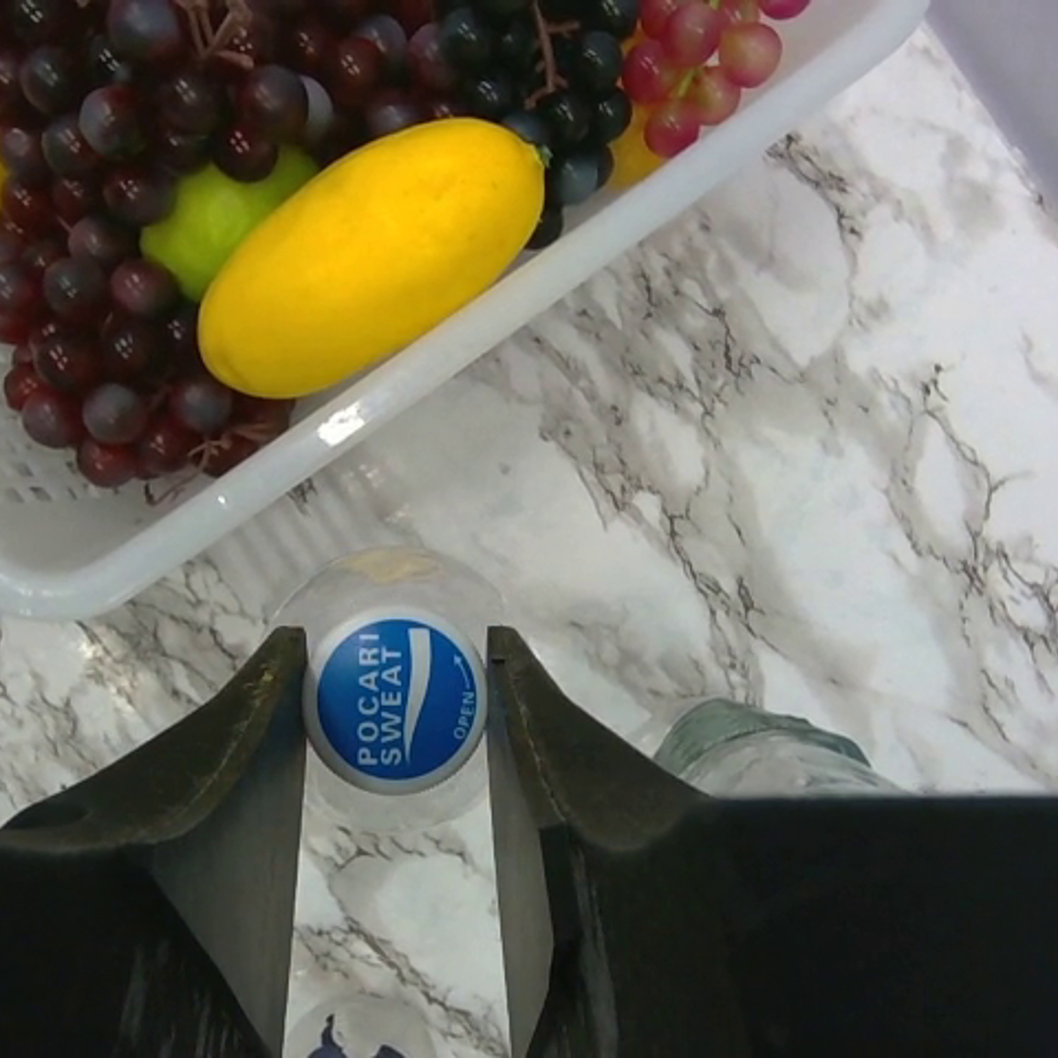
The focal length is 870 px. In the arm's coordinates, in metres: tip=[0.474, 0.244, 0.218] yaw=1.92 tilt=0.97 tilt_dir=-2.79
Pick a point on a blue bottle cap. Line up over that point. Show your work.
Blue bottle cap: pixel (397, 702)
Spot straight below the gripper: (400, 648)
Gap right in the image ≈ 0.000 m
Gap up in the image ≈ -0.008 m
Image right, in the arm's axes = (cos(yaw), sin(yaw)) = (cos(1.92), sin(1.92)) = (-0.342, 0.940)
Image up, in the arm's axes = (-sin(yaw), cos(yaw)) = (-0.940, -0.342)
Move = gap right × image right + gap up × image up = 0.000 × (-0.342, 0.940) + (-0.008) × (-0.940, -0.342) = (0.008, 0.003) m
New position = tip + move = (0.474, 0.244) + (0.008, 0.003) = (0.482, 0.247) m
Distance to move = √(0.008² + 0.003²) = 0.009 m
Lined up before moving (within 0.02 m)? 0.009 < 0.02, so yes
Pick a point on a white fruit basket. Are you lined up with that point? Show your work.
White fruit basket: pixel (56, 563)
Spot straight below the gripper: (400, 648)
Gap right in the image ≈ -0.104 m
Gap up in the image ≈ 0.022 m
Image right, in the arm's axes = (cos(yaw), sin(yaw)) = (cos(1.92), sin(1.92)) = (-0.342, 0.940)
Image up, in the arm's axes = (-sin(yaw), cos(yaw)) = (-0.940, -0.342)
Move = gap right × image right + gap up × image up = -0.104 × (-0.342, 0.940) + 0.022 × (-0.940, -0.342) = (0.015, -0.105) m
New position = tip + move = (0.474, 0.244) + (0.015, -0.105) = (0.489, 0.139) m
Distance to move = √(0.015² + (-0.105)²) = 0.106 m
Lined up (within 0.02 m)? 0.106 ≥ 0.02, so no
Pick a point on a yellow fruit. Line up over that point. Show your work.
Yellow fruit: pixel (378, 254)
Spot straight below the gripper: (400, 648)
Gap right in the image ≈ -0.008 m
Gap up in the image ≈ 0.105 m
Image right, in the arm's axes = (cos(yaw), sin(yaw)) = (cos(1.92), sin(1.92)) = (-0.342, 0.940)
Image up, in the arm's axes = (-sin(yaw), cos(yaw)) = (-0.940, -0.342)
Move = gap right × image right + gap up × image up = -0.008 × (-0.342, 0.940) + 0.105 × (-0.940, -0.342) = (-0.096, -0.043) m
New position = tip + move = (0.474, 0.244) + (-0.096, -0.043) = (0.378, 0.201) m
Distance to move = √((-0.096)² + (-0.043)²) = 0.105 m
Lined up before moving (within 0.02 m)? 0.105 ≥ 0.02, so no
